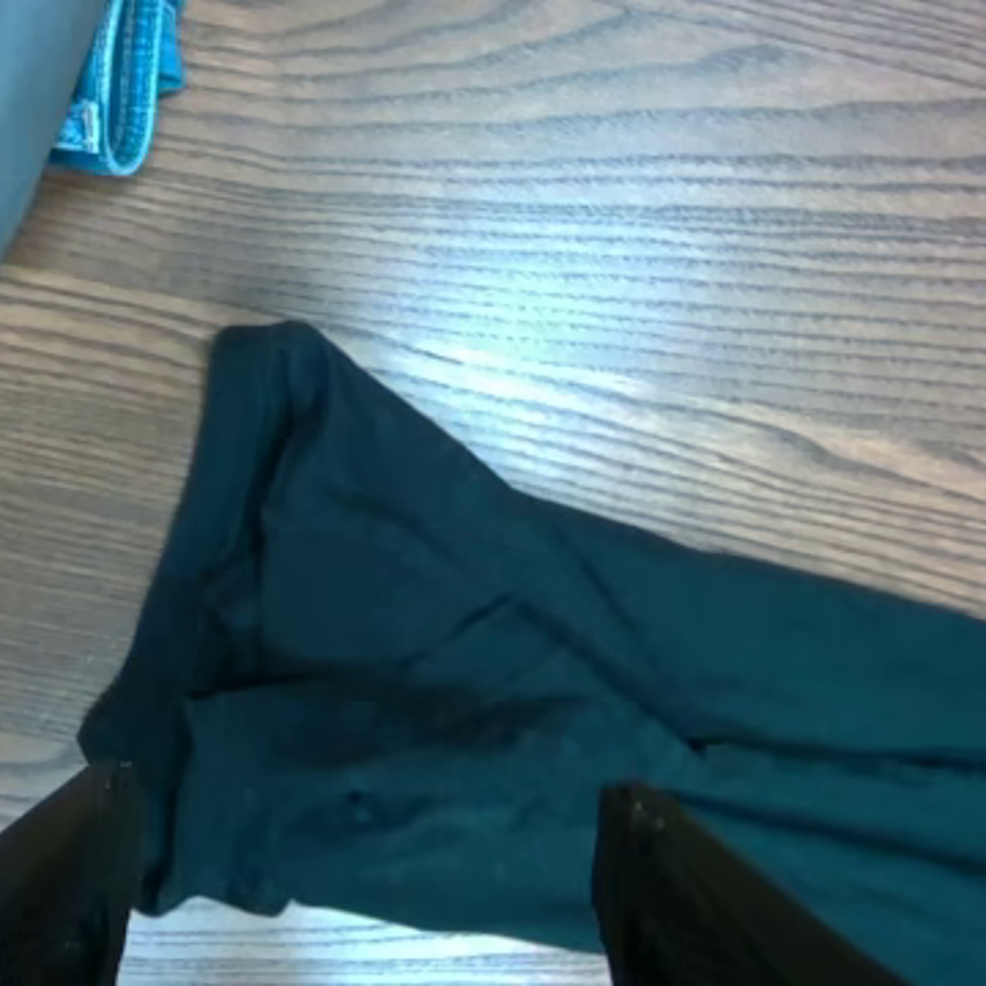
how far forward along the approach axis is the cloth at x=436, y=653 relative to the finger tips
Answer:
0.183 m
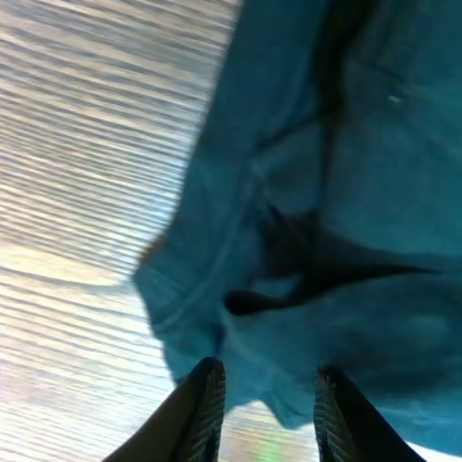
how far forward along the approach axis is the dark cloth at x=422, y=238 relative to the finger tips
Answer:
0.029 m
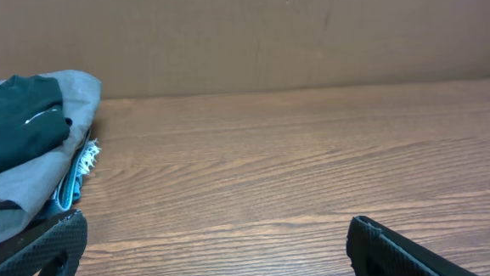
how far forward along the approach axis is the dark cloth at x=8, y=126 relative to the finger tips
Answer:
0.188 m
